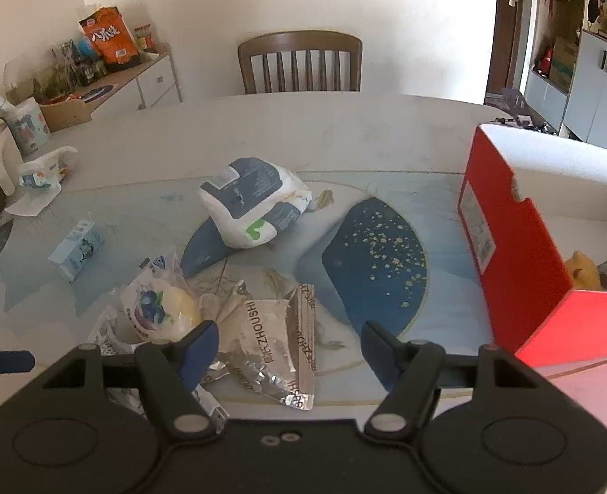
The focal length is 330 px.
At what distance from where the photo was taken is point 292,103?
1.945 ft

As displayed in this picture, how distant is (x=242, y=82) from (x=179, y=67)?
27.1 centimetres

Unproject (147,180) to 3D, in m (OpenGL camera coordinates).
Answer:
(-0.227, 0.097, -0.442)

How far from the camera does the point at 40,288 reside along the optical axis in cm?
30.9

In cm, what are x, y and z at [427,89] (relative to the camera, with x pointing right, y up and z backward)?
(51.4, 64.3, -119.5)

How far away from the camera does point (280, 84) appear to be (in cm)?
118.4

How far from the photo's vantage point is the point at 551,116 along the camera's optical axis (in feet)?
6.62

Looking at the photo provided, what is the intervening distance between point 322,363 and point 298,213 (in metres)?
0.16

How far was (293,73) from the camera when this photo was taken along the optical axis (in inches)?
45.89

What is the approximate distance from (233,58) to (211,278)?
114.4cm

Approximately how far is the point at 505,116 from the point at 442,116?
0.548 feet

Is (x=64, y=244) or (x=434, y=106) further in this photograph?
(x=434, y=106)

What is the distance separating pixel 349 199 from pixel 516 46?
3137 millimetres

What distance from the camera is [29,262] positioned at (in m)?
0.34

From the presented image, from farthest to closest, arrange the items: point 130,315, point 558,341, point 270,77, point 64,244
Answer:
point 270,77 > point 64,244 > point 130,315 > point 558,341

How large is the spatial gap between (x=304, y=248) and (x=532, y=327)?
220mm

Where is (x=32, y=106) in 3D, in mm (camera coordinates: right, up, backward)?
(-666, 350, -564)

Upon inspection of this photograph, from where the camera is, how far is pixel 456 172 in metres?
0.41

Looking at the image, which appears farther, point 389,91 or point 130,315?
point 389,91

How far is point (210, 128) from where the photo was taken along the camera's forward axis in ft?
1.78

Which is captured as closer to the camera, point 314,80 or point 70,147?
point 70,147

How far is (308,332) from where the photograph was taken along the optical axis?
0.25 meters

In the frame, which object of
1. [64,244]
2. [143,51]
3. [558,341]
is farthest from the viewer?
[143,51]
